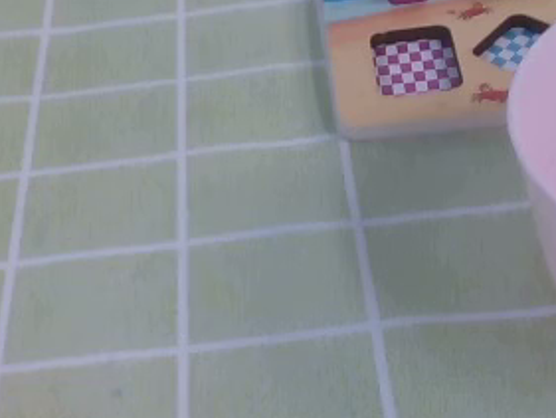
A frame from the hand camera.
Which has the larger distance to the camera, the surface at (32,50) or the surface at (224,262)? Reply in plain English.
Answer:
It would be the surface at (32,50).
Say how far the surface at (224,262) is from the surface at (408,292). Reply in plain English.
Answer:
Around 2.0 in.
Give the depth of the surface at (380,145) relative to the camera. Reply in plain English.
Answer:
Roughly 13.7 in.
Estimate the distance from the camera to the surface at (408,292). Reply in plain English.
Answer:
Maybe 11.9 in.
